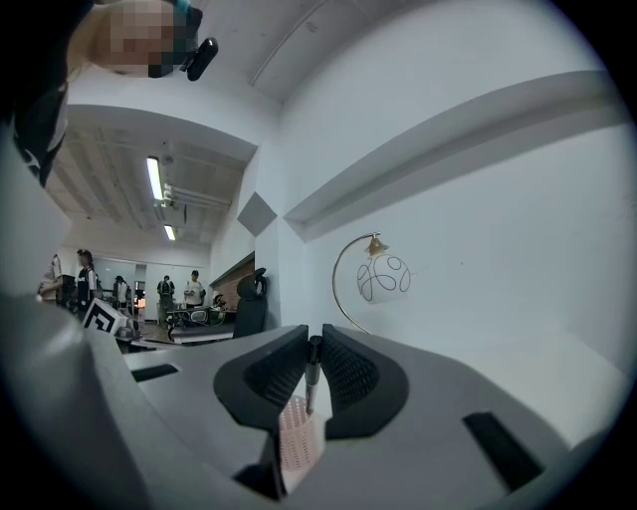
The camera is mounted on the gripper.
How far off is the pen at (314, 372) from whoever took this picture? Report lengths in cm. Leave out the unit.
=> 10.2
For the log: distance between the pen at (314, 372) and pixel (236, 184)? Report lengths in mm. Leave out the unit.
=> 3525
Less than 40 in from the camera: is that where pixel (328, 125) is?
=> Yes.
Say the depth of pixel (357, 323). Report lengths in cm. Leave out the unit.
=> 62.8
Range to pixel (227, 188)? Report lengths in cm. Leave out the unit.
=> 281.8
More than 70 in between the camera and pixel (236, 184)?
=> Yes.
